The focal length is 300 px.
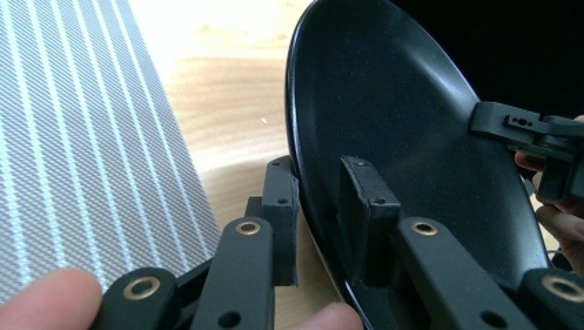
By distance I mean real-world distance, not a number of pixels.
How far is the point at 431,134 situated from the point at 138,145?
19.3cm

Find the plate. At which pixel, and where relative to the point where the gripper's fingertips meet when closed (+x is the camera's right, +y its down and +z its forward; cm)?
(400, 117), offset (6.3, -3.9, 8.6)

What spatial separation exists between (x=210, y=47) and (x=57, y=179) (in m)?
0.16

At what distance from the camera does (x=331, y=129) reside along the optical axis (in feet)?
0.53

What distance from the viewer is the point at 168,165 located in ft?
0.61

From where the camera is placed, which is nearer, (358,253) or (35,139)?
(358,253)

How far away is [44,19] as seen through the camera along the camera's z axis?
0.19 metres

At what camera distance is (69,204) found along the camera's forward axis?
14.9cm

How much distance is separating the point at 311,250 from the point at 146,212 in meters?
0.11

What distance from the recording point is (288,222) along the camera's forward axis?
7.9 centimetres

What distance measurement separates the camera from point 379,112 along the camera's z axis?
0.627ft

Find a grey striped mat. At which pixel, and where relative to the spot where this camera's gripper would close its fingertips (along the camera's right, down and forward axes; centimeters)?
(76, 138), offset (-13.1, -2.3, 5.3)

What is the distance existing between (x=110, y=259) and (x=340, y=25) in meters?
0.18

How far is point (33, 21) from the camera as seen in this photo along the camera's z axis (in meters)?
0.19

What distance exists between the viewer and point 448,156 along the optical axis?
0.21m

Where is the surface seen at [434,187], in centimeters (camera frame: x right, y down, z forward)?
(9.0, 1.4, 18.9)

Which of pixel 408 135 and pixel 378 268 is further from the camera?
pixel 408 135

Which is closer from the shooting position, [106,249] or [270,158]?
[106,249]

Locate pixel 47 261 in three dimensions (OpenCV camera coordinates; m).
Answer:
(-0.110, 0.044, 0.134)
